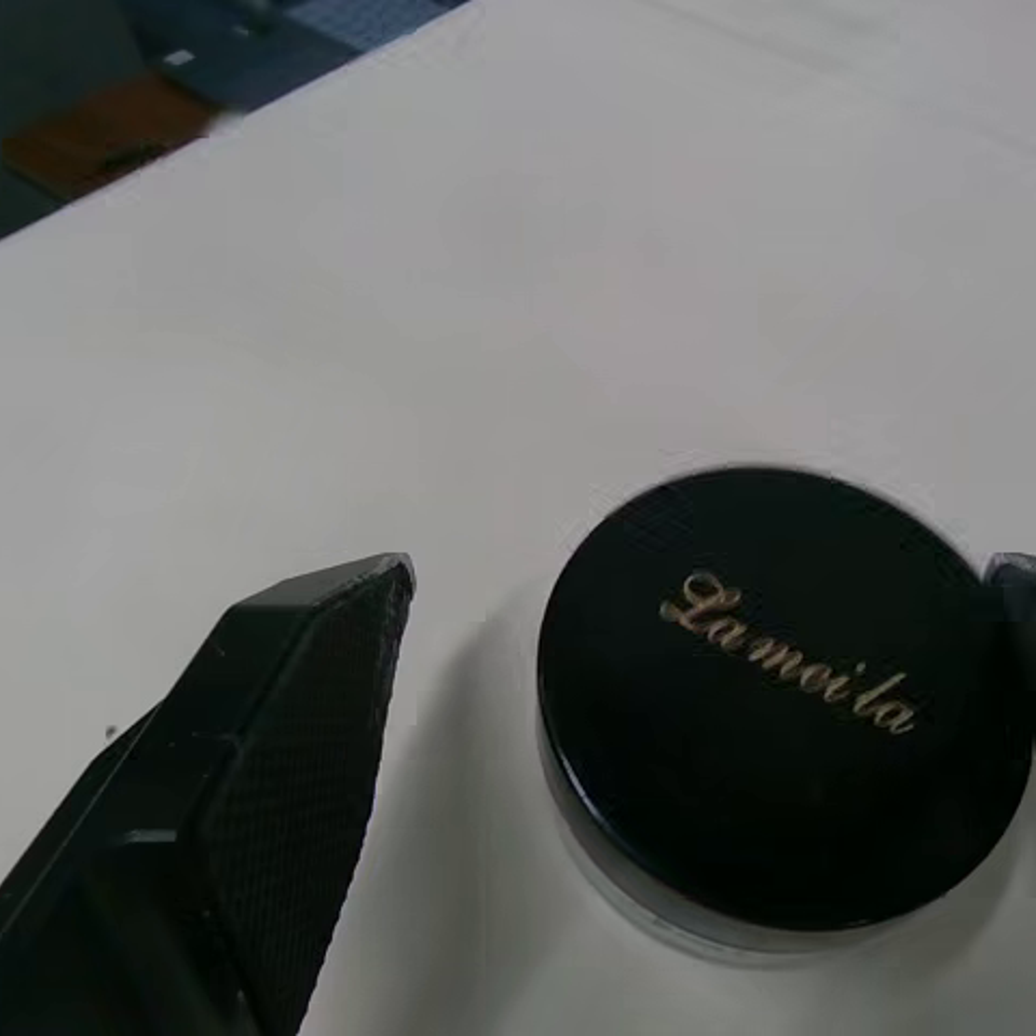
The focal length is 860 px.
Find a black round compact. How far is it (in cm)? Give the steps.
Pixel: (784, 700)
Opposite edges: (710, 472), (846, 932)
Apparent size = sqrt((846 - 710)^2 + (932 - 472)^2) = 480 px
Physical size ≈ 4.7 cm
Depth = focal length * physical size / apparent size = 860 * 4.7 / 480 = 8.4 cm
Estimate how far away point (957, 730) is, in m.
0.083
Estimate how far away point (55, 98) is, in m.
0.865
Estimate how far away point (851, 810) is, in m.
0.078
